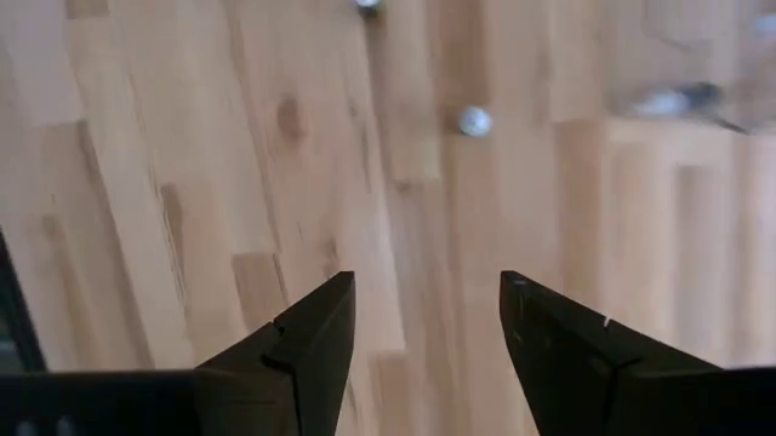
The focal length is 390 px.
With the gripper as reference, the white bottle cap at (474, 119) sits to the right.
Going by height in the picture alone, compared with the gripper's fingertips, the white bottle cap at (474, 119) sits higher.
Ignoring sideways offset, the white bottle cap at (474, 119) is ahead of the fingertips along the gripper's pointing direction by 16.2 centimetres.
